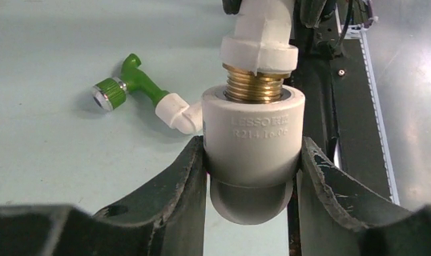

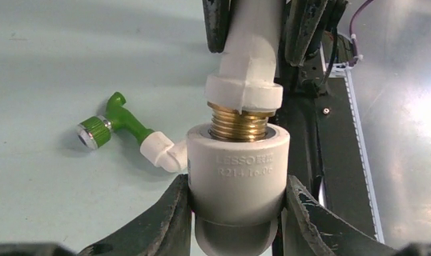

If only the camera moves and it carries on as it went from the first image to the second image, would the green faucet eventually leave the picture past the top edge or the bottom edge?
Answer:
The bottom edge.
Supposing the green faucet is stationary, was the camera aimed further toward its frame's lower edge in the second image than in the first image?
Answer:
No.
